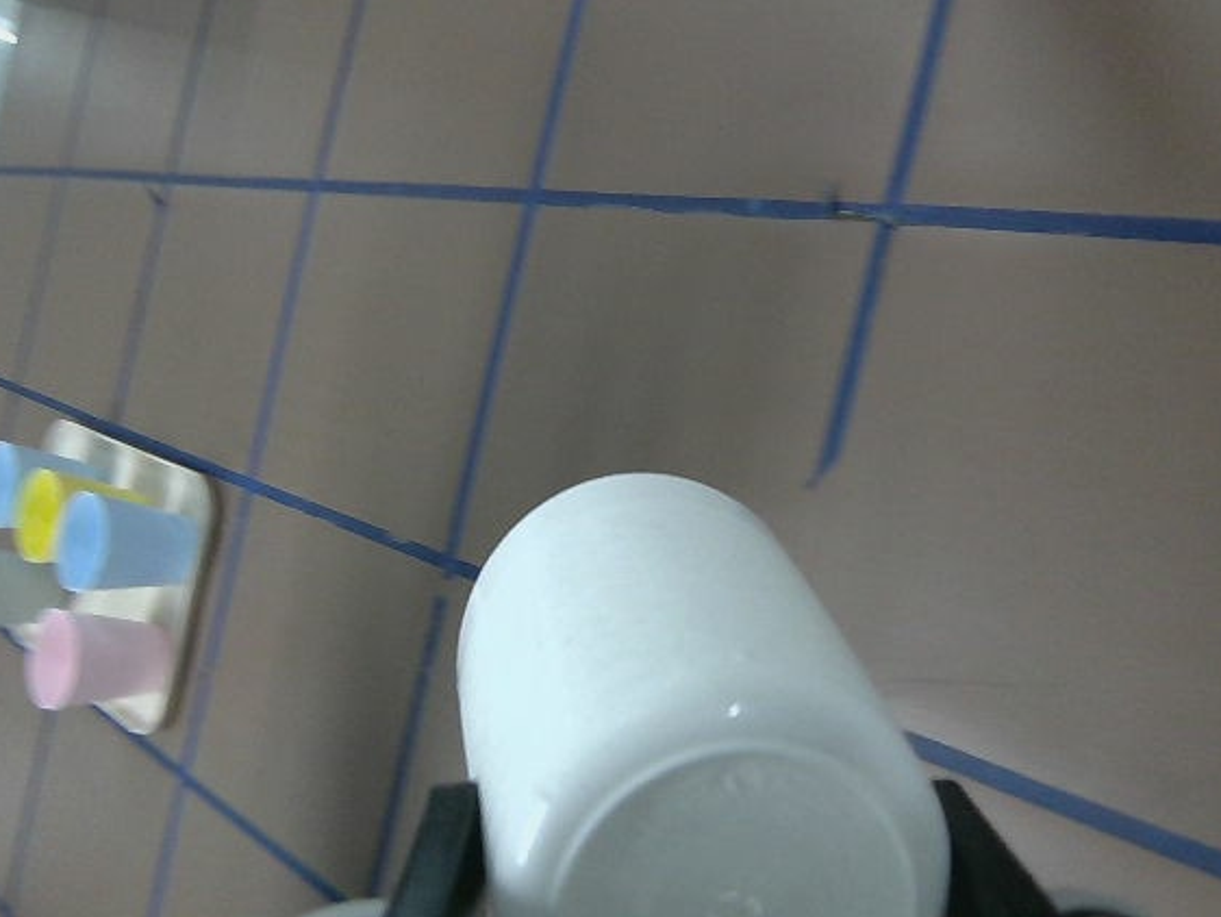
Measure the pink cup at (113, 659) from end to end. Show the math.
Real size ≈ 11.3 cm
Opposite edges: (27, 659), (170, 659)
Size in pixels = 170 − 27 = 143 px
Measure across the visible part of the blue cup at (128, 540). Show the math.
Real size ≈ 6.6 cm
Opposite edges: (118, 587), (137, 504)
Size in pixels = √((137 − 118)² + (587 − 504)²) = 85 px
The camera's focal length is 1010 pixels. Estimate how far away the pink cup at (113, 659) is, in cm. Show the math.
Depth = focal length × real size ÷ size in pixels = 1010 × 11.3 ÷ 143 = 79.8 cm
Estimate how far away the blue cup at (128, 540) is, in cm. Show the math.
Depth = focal length × real size ÷ size in pixels = 1010 × 6.6 ÷ 85 = 78.4 cm
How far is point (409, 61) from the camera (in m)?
0.790
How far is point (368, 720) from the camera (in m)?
0.705
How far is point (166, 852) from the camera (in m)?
0.833
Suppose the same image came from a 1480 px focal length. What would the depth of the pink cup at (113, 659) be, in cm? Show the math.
Depth = focal length × real size ÷ size in pixels = 1480 × 11.3 ÷ 143 = 117.0 cm
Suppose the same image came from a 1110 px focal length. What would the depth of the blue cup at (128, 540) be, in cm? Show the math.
Depth = focal length × real size ÷ size in pixels = 1110 × 6.6 ÷ 85 = 86.2 cm
